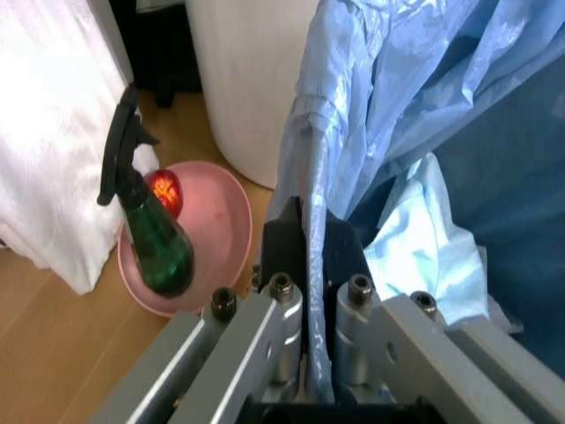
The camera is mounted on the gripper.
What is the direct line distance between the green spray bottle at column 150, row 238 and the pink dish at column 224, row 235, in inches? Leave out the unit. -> 5.9
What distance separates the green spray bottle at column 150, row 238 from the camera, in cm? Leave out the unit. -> 38.4
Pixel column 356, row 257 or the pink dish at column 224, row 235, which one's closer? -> pixel column 356, row 257
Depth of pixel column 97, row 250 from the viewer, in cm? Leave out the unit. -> 46.5
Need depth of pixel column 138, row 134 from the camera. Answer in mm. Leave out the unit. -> 332
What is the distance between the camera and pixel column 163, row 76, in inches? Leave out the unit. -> 25.5
